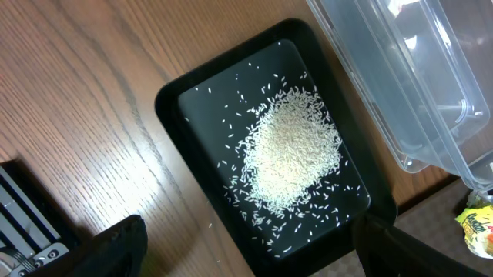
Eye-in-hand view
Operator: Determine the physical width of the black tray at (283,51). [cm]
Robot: approximately 19.7 cm
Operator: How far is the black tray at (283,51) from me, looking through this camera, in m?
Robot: approximately 0.300 m
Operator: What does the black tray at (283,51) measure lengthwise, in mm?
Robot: approximately 291 mm
